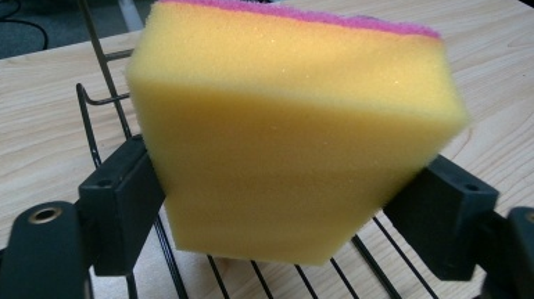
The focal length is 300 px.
Input: Before I do anything, I need to know how wide the yellow sponge is. In centimetres, please. No need to be exact.
Output: 6 cm
Input: how far away is the yellow sponge from the camera in this shot
In centimetres, please. No need to be exact.
Output: 6 cm
